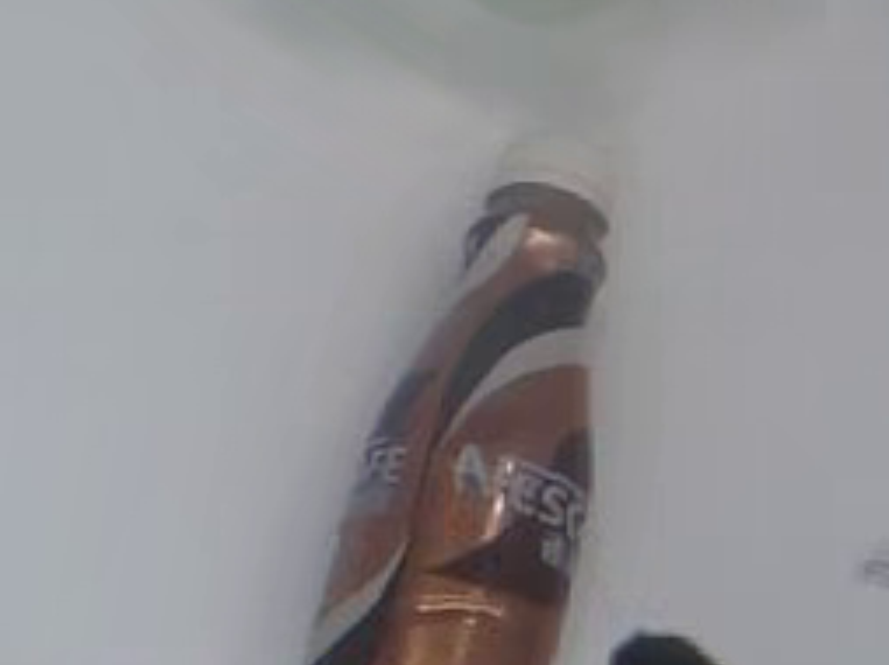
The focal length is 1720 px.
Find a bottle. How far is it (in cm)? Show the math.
Position in the image: (467, 516)
Opposite edges: (377, 424), (590, 479)
Size in the image = √((590 - 377)² + (479 - 424)²) = 220 px
True size ≈ 5.3 cm
Distance from the camera = focal length × true size / size in the image = 1720 × 5.3 / 220 = 41.4 cm
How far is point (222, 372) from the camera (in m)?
0.473
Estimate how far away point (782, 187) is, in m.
0.487
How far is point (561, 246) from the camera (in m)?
0.436
